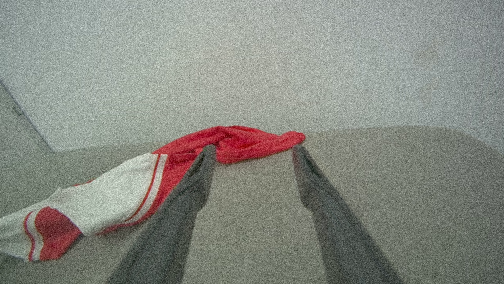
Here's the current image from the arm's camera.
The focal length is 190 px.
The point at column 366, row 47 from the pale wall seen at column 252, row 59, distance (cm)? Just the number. 28.5
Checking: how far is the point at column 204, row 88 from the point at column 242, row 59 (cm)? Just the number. 14.2
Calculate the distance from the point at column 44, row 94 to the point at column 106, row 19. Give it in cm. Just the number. 41.3
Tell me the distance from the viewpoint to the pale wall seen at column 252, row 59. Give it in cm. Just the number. 50.9
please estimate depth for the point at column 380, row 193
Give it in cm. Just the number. 23.7
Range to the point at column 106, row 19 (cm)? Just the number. 50.4
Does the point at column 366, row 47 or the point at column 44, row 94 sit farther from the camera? point at column 44, row 94
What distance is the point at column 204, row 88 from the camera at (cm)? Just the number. 56.5
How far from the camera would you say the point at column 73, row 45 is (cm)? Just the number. 55.0
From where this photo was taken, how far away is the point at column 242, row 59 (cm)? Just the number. 51.2
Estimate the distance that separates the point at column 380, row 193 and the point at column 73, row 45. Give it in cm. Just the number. 83.9
